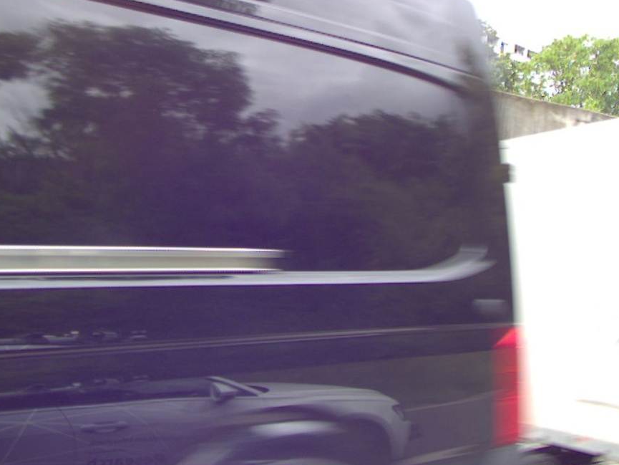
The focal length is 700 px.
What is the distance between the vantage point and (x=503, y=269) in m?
2.55

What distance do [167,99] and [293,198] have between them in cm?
45

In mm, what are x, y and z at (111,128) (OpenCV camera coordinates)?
(-503, -252, 1769)

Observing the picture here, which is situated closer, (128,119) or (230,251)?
(128,119)

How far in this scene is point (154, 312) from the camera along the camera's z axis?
1784mm

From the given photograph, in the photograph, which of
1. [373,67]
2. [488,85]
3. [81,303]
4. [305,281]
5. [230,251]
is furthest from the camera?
[488,85]

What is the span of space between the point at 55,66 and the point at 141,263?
1.73ft

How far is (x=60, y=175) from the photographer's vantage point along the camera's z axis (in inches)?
65.1

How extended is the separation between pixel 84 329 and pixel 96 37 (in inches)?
27.9

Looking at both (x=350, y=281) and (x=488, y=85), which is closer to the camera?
(x=350, y=281)

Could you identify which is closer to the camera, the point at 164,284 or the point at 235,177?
the point at 164,284

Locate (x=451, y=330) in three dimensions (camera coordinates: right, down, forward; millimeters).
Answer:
(475, 322, 2423)

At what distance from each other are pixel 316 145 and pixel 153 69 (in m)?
0.52

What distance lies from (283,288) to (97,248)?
0.55m

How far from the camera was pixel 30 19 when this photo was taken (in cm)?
168

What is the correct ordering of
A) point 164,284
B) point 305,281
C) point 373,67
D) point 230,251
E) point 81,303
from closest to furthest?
point 81,303
point 164,284
point 230,251
point 305,281
point 373,67

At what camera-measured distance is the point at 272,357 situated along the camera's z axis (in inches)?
82.3

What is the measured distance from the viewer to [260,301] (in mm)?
2054

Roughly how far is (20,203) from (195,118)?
558 millimetres

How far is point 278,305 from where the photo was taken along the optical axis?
6.28 feet

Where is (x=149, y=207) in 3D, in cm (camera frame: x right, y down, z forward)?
(-42, -6, 183)

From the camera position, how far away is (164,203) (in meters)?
1.81

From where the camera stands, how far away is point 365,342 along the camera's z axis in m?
2.25
